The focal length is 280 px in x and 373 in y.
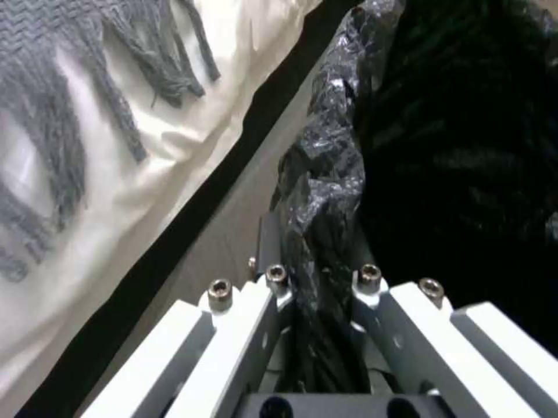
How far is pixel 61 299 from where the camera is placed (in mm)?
231

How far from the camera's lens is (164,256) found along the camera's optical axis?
383mm

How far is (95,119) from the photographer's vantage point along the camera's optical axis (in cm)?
24.1

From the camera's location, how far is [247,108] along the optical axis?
1.544 ft

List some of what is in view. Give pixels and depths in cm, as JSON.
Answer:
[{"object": "crinkled bag", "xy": [325, 173], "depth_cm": 10.0}]

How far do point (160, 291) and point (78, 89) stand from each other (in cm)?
22.7

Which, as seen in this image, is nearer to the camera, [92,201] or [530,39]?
[530,39]

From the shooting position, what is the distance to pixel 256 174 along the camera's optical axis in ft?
1.837

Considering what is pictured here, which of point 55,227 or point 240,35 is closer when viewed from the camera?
point 55,227

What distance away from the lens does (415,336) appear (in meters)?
0.067

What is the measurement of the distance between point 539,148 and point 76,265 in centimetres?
33.7

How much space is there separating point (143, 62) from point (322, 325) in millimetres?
289

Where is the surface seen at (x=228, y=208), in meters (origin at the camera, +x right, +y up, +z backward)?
(-0.088, 0.001, -0.501)

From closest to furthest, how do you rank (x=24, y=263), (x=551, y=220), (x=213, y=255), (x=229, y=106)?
(x=551, y=220) < (x=24, y=263) < (x=229, y=106) < (x=213, y=255)

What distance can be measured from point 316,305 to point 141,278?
0.327m

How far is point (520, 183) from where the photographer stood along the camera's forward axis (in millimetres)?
179

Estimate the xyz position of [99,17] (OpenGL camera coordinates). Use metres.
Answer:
(-0.161, 0.129, -0.252)

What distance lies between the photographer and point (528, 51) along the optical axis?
151 mm
